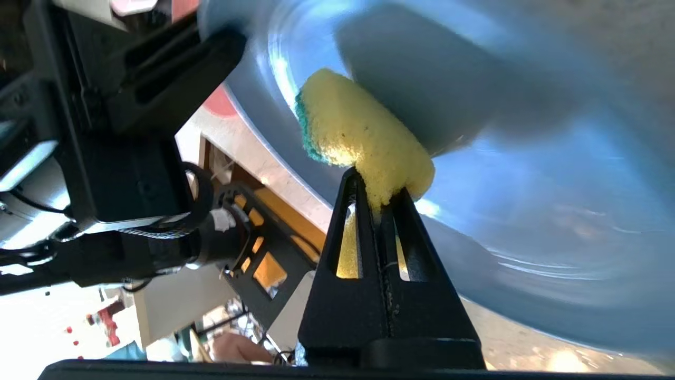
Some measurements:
[request] How much greater is the camera distance to the surface at (x=285, y=237) than to the surface at (x=496, y=351)?
A. 22.1 in
B. 11.2 in
C. 7.9 in
D. 15.7 in
[reply] C. 7.9 in
[request] How far does the surface at (x=225, y=121) lie from the point of view of this shot?
A. 19.1 in
B. 30.2 in
[reply] A. 19.1 in
[request] Which sits in front relative to the camera, the surface at (x=64, y=280) or the surface at (x=137, y=307)?
A. the surface at (x=64, y=280)
B. the surface at (x=137, y=307)
[reply] A. the surface at (x=64, y=280)
